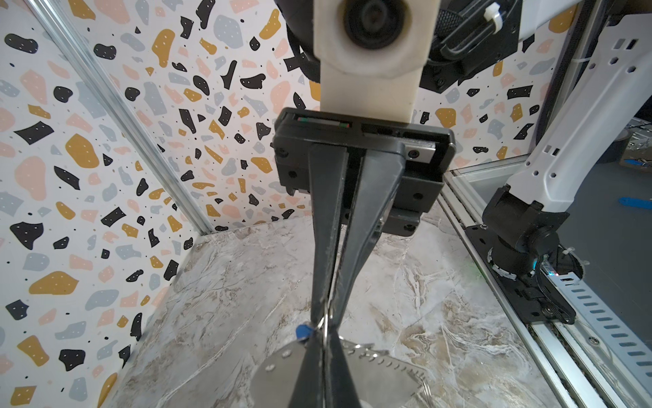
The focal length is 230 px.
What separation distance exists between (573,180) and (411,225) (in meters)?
0.291

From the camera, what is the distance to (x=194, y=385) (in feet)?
1.322

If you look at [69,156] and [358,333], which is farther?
[69,156]

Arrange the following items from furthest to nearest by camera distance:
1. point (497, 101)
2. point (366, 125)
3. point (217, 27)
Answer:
point (497, 101), point (217, 27), point (366, 125)

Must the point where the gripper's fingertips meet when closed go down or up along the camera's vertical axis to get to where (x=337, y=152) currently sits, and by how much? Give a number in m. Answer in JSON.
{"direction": "up", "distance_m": 0.080}

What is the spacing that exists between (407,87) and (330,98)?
0.040 m

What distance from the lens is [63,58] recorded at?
47.6 cm

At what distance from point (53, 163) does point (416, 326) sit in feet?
2.367

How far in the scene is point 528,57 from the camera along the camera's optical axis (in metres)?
0.497

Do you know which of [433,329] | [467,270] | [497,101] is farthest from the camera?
[497,101]

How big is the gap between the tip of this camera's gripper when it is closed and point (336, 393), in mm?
32

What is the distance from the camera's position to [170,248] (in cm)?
65.6

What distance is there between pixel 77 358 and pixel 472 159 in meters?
0.978

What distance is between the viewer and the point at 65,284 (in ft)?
1.375

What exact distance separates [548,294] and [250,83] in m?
0.687

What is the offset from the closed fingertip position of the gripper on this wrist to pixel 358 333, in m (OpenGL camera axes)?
(0.066, -0.141, -0.305)

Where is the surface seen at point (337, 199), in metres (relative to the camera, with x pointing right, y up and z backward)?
(0.007, 0.007, -0.107)

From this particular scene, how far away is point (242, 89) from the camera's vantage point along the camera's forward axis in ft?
1.784

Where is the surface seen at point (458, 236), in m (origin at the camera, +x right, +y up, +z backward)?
(0.297, -0.043, -0.493)

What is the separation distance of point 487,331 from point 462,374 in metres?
0.078

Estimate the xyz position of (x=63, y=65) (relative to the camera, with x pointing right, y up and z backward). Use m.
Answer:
(-0.535, 0.292, -0.475)

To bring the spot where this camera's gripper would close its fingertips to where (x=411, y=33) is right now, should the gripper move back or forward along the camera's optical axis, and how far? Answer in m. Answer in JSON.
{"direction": "back", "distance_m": 0.017}

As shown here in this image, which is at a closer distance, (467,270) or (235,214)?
(467,270)

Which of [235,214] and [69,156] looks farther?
[235,214]

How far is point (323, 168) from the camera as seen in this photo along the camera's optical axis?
0.368 feet

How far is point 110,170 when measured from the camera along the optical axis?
532 millimetres

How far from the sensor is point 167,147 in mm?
628
